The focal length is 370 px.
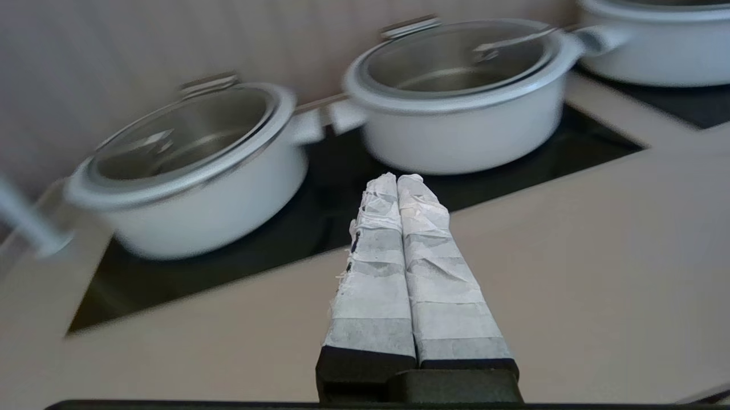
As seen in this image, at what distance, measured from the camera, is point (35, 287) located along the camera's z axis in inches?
21.77

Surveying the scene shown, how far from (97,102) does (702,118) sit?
1050 millimetres

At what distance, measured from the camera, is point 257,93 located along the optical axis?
25.02 inches

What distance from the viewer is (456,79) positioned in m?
0.72

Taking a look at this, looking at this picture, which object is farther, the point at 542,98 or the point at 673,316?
the point at 542,98

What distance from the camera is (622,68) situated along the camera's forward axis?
626mm

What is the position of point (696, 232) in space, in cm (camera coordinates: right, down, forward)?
(35.2, 2.3, 39.3)

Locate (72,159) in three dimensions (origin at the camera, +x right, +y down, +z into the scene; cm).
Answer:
(-63.7, -11.2, 80.2)

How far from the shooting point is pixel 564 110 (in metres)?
0.61

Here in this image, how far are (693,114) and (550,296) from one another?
1.351ft

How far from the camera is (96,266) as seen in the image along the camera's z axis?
55.9cm

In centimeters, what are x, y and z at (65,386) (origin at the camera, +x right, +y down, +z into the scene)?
(-33.1, 19.3, 40.8)

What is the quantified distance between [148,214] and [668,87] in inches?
31.89

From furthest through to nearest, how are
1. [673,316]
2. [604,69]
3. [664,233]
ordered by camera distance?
[604,69] > [664,233] > [673,316]

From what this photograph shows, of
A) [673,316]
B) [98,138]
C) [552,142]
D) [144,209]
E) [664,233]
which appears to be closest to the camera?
[673,316]

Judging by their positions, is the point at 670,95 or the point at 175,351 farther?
the point at 670,95

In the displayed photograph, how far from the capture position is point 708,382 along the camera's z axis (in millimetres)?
287

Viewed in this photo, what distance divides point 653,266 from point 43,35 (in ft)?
3.22

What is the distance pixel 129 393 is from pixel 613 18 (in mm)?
836

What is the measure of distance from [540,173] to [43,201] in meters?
0.95

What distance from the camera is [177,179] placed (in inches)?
17.54

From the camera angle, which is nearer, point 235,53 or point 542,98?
point 542,98

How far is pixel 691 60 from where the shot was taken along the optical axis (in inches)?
21.83
